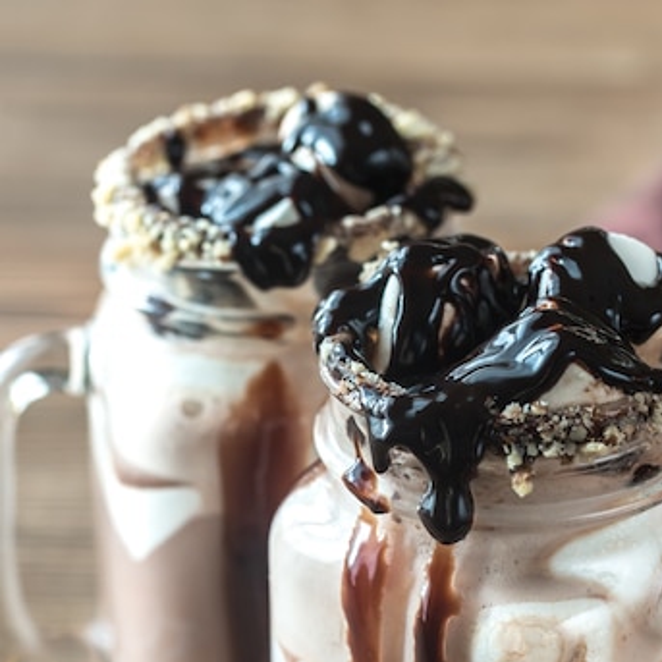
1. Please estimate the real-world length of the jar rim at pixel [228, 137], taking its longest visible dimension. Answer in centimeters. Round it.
Maybe 7 centimeters.
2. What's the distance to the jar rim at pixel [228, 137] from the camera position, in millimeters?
618 millimeters from the camera.
